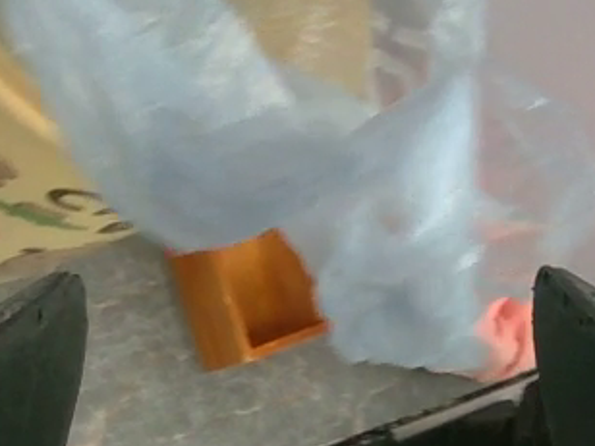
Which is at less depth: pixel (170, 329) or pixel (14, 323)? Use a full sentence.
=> Looking at pixel (170, 329) and pixel (14, 323), what sits nearer the lens is pixel (14, 323).
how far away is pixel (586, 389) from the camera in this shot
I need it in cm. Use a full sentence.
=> The distance from the camera to pixel (586, 389) comes out to 11.9 centimetres.
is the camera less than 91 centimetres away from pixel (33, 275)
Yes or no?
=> yes
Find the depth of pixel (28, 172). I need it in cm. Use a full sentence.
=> Along the camera's viewing axis, pixel (28, 172) is 32.0 centimetres out.
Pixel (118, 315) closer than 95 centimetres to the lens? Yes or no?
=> yes
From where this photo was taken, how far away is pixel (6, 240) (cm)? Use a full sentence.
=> The camera sees pixel (6, 240) at a depth of 38.5 centimetres.
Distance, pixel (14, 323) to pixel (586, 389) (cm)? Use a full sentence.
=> From pixel (14, 323) to pixel (586, 389) it is 8.1 centimetres.
